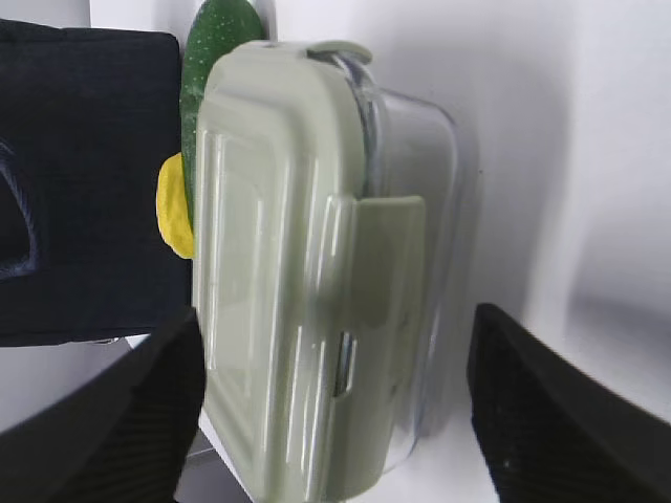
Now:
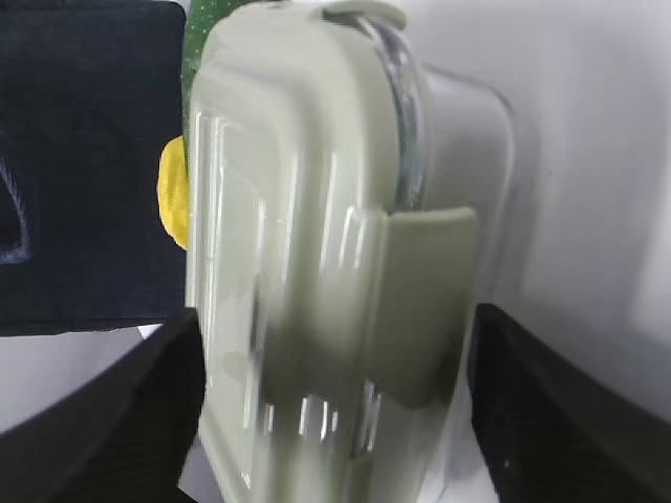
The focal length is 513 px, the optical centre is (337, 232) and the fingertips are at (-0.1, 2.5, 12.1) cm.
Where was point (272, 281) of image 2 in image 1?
[269, 265]
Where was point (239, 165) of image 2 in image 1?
[241, 172]
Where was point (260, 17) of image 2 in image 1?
[257, 54]
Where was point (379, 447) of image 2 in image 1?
[356, 385]
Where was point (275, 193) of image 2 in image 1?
[271, 192]
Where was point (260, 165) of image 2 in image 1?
[258, 170]
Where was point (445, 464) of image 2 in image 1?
[414, 422]
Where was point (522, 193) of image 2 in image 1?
[467, 191]
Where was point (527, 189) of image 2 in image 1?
[471, 188]
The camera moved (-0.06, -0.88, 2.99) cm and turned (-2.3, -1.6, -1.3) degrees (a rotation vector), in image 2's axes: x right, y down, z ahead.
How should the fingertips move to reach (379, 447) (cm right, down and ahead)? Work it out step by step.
Same point in image 1: (356, 385)
Lens distortion: small
Corrected for the turn = (356, 385) rotated by (2.3, 1.6, 1.3) degrees = (367, 364)
Shift in y = 364 - 447 = -83 px
Pixels from centre = 364 - 232 = 132 px
Depth = (focal length * move down - pixels from centre * move ahead) / shift = (513 * (-0.88) - 132 * 2.99) / (-83) = (-451.44 - 394.68) / (-83) = -846.12 / (-83) = 10.2 cm
Right of the camera = (x - centre x) * depth / focal length = (379 - 337) * 10.2 / 513 = 0.8 cm
Down from the camera = (y - centre y) * depth / focal length = (447 - 232) * 10.2 / 513 = 4.3 cm
Offset = (right, down, depth) - fingertips = (0.8, 4.3, 10.2) - (-0.1, 2.5, 12.1) = (0.9, 1.8, -1.9) cm
Would closing now pinch that exact spot? yes
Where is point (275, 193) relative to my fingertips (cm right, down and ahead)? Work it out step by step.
Same point in image 1: (271, 192)
Lens distortion: small
Corrected for the turn = (271, 192) rotated by (2.3, 1.6, 1.3) degrees = (286, 170)
Shift in y = 170 - 193 = -23 px
Pixels from centre = 170 - 232 = -62 px
Depth = (focal length * move down - pixels from centre * move ahead) / shift = (513 * (-0.88) - (-62) * 2.99) / (-23) = (-451.44 - (-185.38)) / (-23) = -266.06 / (-23) = 11.6 cm
Right of the camera = (x - centre x) * depth / focal length = (275 - 337) * 11.6 / 513 = -1.4 cm
Down from the camera = (y - centre y) * depth / focal length = (193 - 232) * 11.6 / 513 = -0.9 cm
Offset = (right, down, depth) - fingertips = (-1.4, -0.9, 11.6) - (-0.1, 2.5, 12.1) = (-1.3, -3.4, -0.5) cm
Would closing now pinch that exact spot? no
